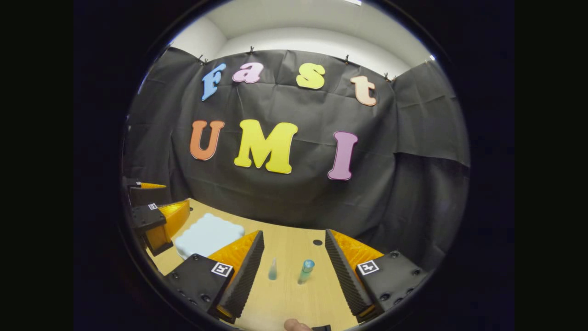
Operator: Please tell me the depth of the surface at (227,185) as seen from the camera.
Robot: about 88.5 cm
Operator: which one is more distant the translucent greenish tube @ (305,271) or the surface at (223,157)
Robot: the surface at (223,157)
Operator: Work out how far the surface at (186,141) is from the camera's viewpoint.
Robot: about 87.0 cm
